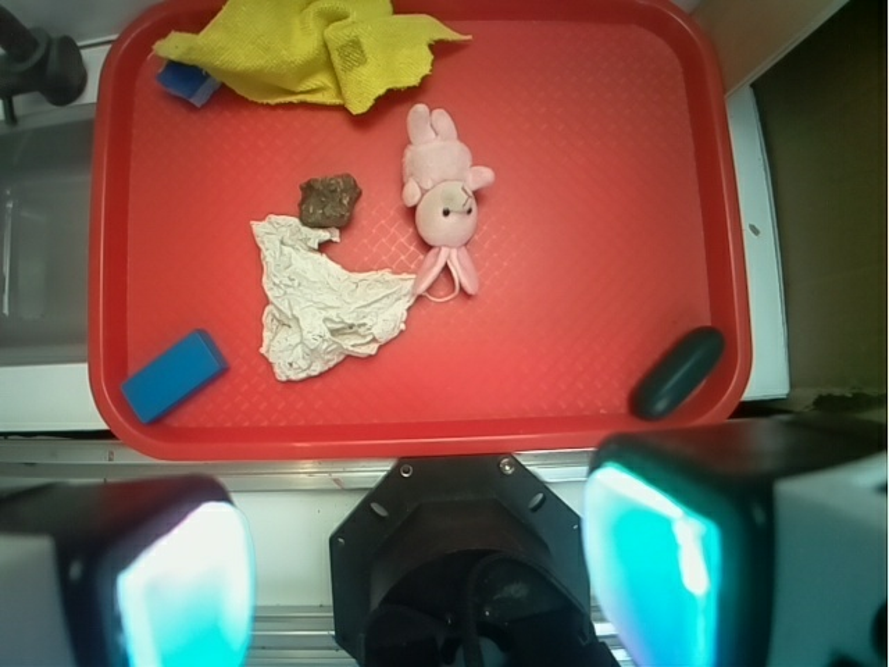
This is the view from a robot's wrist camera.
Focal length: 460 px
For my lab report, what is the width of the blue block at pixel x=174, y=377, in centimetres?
Around 3.2 centimetres, I'd say.
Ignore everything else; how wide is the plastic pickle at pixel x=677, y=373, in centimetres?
2.8 centimetres, roughly.
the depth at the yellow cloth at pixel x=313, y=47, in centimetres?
27.4 centimetres from the camera.
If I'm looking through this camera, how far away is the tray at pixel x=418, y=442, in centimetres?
27.7 centimetres, roughly.
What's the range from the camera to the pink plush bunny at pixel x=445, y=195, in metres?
Roughly 0.263 metres.
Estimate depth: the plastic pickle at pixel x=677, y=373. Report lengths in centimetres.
Depth: 28.0 centimetres.
